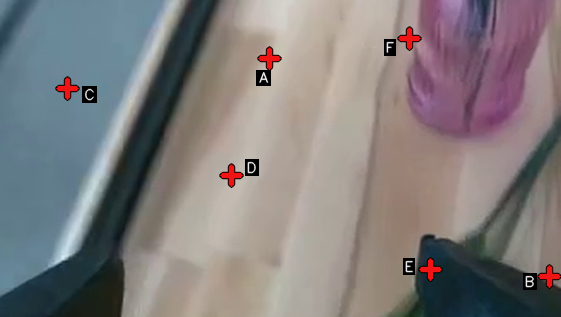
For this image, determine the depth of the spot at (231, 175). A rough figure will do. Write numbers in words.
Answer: three hundred forty-six millimetres
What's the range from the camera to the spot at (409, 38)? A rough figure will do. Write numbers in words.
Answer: three hundred seventy-four millimetres
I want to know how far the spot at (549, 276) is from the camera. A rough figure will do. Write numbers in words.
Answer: two hundred ninety-six millimetres
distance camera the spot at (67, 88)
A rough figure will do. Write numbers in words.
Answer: one thousand five hundred eight millimetres
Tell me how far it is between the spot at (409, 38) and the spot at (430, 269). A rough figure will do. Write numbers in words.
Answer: two hundred ninety-four millimetres
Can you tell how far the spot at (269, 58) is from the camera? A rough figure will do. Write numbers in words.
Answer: three hundred eighty-three millimetres
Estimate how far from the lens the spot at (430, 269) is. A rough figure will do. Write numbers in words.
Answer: one hundred four millimetres
